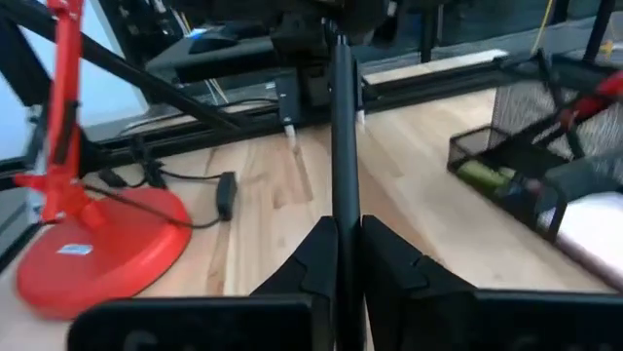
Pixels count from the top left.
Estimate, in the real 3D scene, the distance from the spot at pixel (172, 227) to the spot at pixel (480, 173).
298 mm
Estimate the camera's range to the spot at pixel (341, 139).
115 mm
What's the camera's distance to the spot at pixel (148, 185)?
392 mm
